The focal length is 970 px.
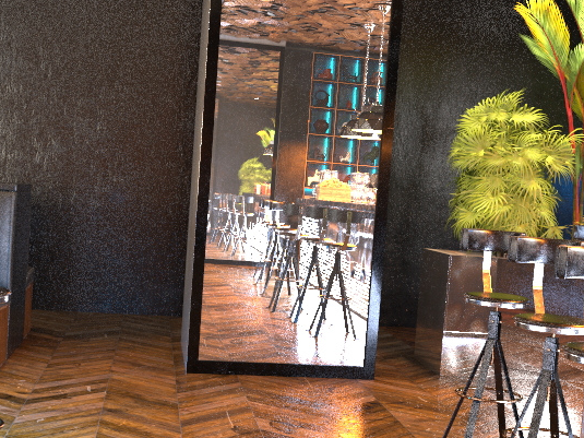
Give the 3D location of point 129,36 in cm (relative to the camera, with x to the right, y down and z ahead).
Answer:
(-145, -163, 892)

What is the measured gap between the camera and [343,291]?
255 inches

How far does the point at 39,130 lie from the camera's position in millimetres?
8839

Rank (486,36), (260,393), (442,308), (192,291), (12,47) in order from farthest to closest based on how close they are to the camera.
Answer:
(486,36) > (12,47) > (442,308) > (192,291) > (260,393)

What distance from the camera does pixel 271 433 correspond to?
487cm

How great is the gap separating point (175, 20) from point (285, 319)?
3678 mm

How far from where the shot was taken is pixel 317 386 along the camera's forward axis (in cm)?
616

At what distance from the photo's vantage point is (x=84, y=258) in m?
8.92

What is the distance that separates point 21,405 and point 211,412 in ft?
3.22

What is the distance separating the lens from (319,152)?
6.41 m

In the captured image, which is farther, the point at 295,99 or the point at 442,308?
the point at 442,308

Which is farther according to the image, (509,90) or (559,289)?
(509,90)

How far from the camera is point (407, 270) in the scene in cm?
935

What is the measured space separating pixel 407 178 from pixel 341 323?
315 centimetres

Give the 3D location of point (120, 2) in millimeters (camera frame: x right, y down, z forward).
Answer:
(-1518, -1924, 8896)

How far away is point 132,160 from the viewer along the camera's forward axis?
896 cm

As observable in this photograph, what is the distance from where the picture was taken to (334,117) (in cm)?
642

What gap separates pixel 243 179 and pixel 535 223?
2.10 meters

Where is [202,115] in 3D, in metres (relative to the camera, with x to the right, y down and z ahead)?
(-0.57, -0.66, 6.34)

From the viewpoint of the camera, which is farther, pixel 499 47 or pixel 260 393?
pixel 499 47

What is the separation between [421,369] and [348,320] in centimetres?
89

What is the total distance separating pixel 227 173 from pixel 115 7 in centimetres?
322

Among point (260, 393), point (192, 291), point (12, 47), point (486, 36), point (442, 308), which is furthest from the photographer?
point (486, 36)
